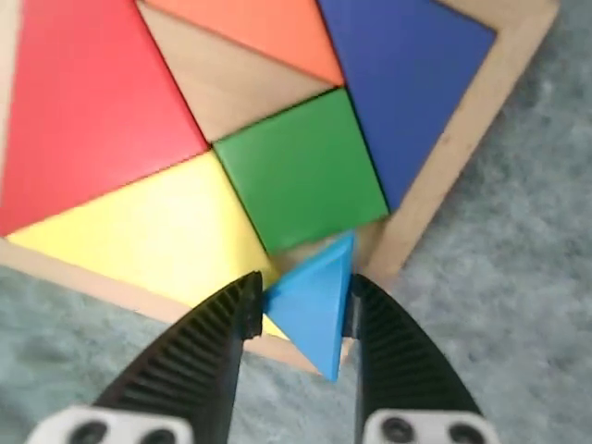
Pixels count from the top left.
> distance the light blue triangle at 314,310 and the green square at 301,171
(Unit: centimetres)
4 centimetres.
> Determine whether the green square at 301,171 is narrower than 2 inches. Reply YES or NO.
YES.
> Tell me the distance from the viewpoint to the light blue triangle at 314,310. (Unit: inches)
5 inches.
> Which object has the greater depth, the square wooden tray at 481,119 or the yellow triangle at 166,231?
The yellow triangle.
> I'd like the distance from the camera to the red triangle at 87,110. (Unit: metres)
0.11 metres.
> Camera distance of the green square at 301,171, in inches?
5 inches.
